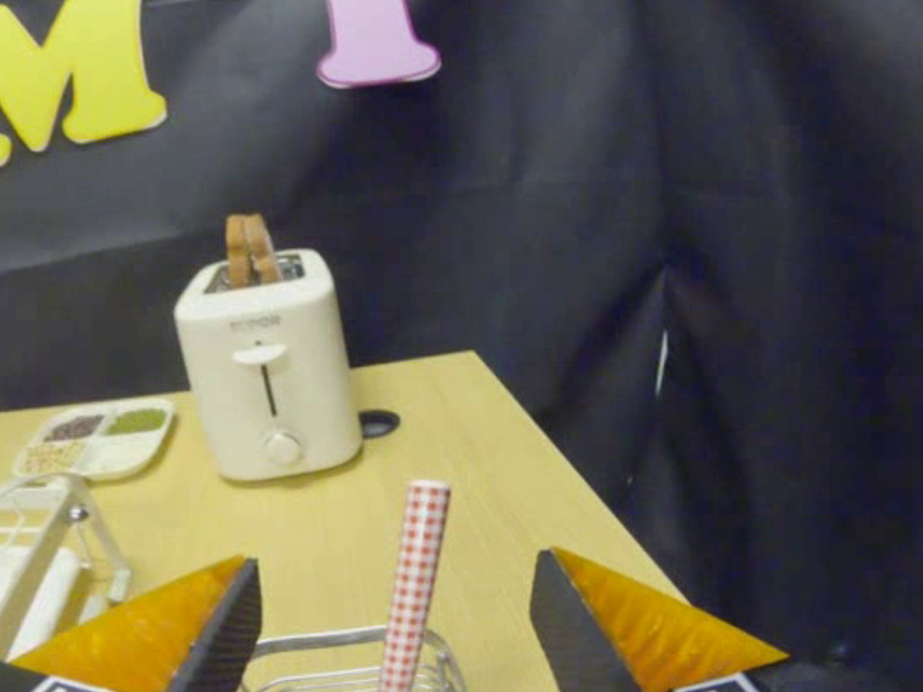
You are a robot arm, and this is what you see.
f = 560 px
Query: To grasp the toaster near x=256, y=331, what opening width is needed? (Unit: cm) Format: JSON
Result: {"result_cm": 11.7}
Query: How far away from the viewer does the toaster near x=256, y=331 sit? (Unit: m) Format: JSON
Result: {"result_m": 0.381}
